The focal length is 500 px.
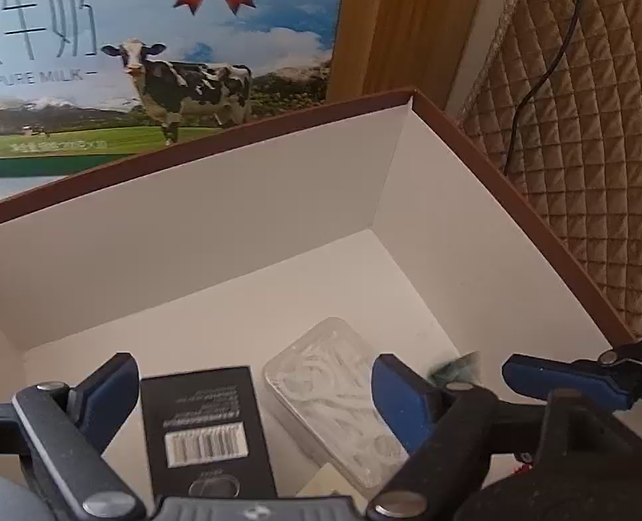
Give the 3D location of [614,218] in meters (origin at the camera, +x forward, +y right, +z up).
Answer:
(0.509, 0.347, 0.045)

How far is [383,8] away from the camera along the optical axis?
532mm

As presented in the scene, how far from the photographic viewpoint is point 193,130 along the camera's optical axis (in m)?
0.31

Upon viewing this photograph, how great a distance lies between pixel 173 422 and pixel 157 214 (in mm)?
97

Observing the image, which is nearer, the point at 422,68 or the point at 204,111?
the point at 204,111

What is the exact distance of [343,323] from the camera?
25.9 cm

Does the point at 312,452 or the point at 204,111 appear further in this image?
the point at 204,111

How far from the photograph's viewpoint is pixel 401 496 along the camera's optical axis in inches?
2.62

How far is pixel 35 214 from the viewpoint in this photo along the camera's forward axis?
0.582 feet

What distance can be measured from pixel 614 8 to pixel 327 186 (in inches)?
16.50

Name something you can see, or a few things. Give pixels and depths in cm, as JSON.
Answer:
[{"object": "brown storage box", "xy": [167, 164], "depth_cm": 20.0}, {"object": "quilted tan cushion", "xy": [633, 151], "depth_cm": 46.4}, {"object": "barcode", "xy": [207, 438], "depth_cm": 16.6}]

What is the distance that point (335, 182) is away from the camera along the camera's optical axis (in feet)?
0.89

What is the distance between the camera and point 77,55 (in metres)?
0.25

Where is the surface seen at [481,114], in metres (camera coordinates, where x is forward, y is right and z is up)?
(0.614, 0.215, 0.188)

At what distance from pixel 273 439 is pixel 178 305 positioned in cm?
9.6

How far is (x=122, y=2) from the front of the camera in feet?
0.75

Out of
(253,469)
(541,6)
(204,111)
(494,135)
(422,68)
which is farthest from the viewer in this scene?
(422,68)

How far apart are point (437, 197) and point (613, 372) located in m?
0.14
